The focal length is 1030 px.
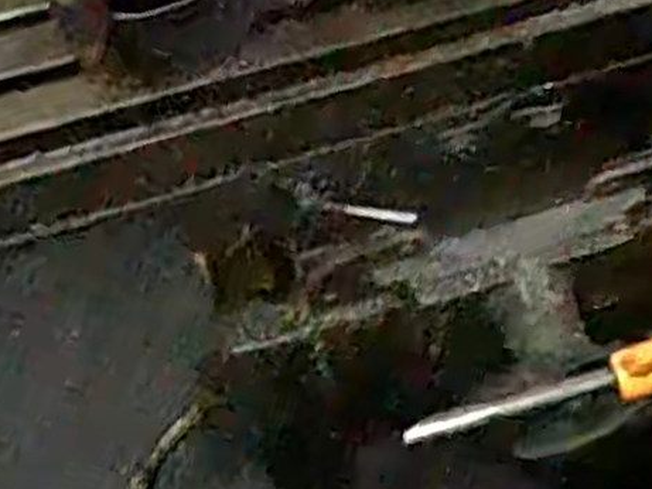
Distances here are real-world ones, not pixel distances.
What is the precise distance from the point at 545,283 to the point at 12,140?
0.330 m

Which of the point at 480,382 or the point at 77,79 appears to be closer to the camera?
the point at 77,79

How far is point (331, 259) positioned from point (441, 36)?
0.566 ft

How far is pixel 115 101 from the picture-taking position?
22.20 inches

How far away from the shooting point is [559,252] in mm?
669

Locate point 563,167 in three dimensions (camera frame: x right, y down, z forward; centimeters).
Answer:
(15.6, -5.0, 65.5)

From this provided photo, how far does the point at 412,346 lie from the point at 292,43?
23.7 cm

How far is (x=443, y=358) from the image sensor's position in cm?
70.1

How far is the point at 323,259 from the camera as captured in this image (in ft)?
2.201

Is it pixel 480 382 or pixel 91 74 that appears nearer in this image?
pixel 91 74

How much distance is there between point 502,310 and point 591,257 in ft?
0.223

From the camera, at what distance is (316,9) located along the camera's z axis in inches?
22.70

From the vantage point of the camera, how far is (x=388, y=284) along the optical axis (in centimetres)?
67.9

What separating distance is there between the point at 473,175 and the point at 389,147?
0.212 feet

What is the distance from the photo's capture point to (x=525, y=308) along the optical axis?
66.0 centimetres

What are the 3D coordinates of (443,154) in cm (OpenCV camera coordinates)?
(7.2, -5.5, 61.9)

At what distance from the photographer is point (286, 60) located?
571mm

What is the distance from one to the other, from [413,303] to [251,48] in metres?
0.209

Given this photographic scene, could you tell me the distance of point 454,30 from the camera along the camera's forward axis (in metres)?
0.567

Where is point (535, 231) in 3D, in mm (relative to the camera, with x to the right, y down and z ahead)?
(140, -9, 675)

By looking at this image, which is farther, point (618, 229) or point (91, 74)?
point (618, 229)
